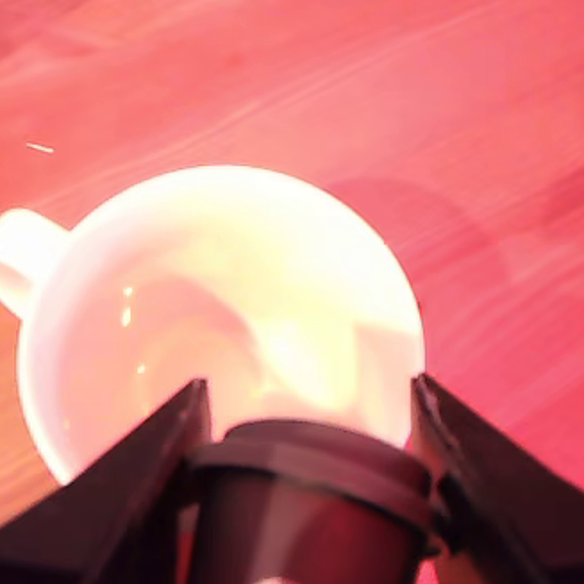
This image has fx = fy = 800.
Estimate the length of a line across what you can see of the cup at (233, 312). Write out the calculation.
Physical span ≈ 7.9 cm
Endpoints: (19, 337), (411, 293)
Span in the image = √((411 − 19)² + (337 − 293)²) = 394 px
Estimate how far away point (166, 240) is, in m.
0.186
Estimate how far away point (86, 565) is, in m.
0.076
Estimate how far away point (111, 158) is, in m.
0.271
